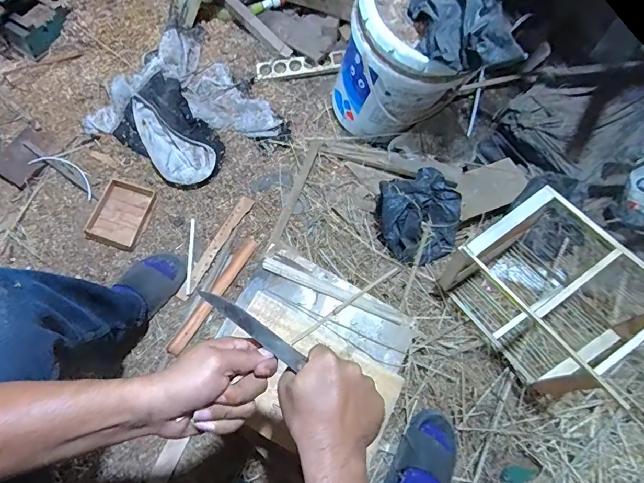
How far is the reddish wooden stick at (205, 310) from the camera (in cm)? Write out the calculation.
Endpoints: (254, 239), (170, 354)
True span ≈ 33.2 cm
Span in pixels = sqrt((254 - 170)^2 + (354 - 239)^2) = 142 px
Focal length ≈ 400 px
Distance from the camera = focal length * true span / span in pixels = 400 * 33.2 / 142 = 93.5 cm
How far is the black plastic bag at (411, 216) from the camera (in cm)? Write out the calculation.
Endpoints: (422, 168), (422, 265)
True span ≈ 23.9 cm
Span in pixels = 265 - 168 = 97 px
Distance from the camera = focal length * true span / span in pixels = 400 * 23.9 / 97 = 98.6 cm
